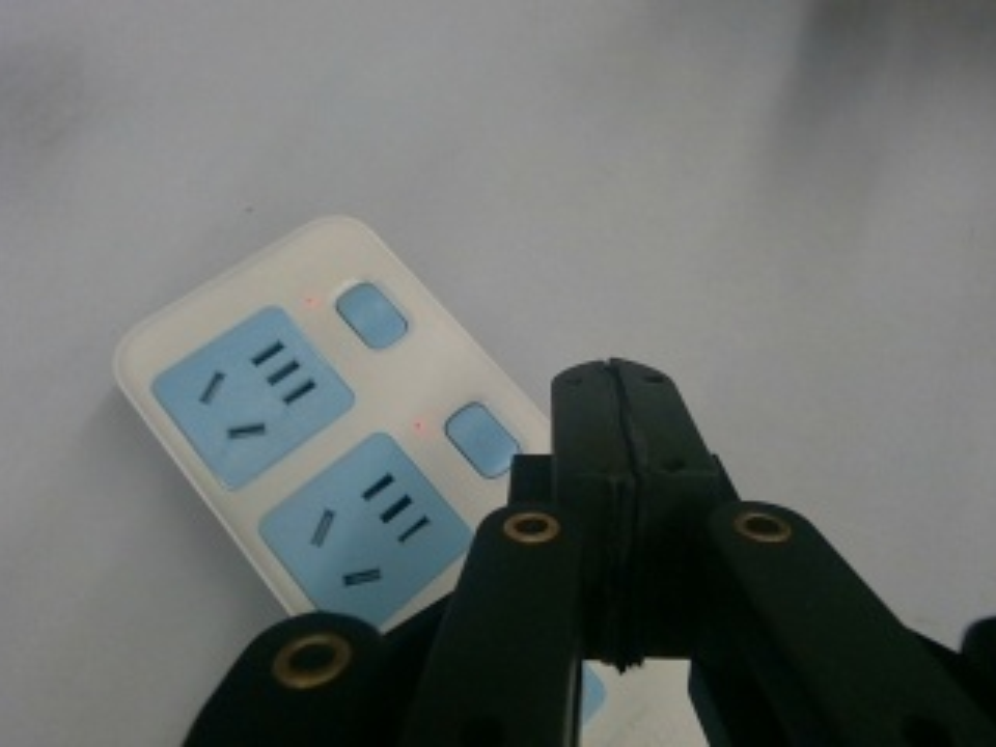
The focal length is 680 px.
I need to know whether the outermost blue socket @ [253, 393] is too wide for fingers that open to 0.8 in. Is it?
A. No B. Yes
B
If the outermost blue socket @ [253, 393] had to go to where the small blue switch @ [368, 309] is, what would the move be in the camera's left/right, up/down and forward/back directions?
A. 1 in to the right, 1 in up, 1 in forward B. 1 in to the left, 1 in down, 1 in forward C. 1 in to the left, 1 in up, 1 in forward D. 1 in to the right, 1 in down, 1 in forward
A
